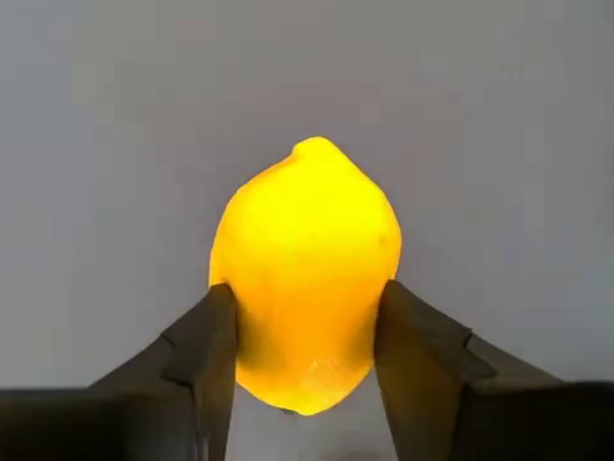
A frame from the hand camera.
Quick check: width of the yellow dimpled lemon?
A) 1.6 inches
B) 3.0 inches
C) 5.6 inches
A
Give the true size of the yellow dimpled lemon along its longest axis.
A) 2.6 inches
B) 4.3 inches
A
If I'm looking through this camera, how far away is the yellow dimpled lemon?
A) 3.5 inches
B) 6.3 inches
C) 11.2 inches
A
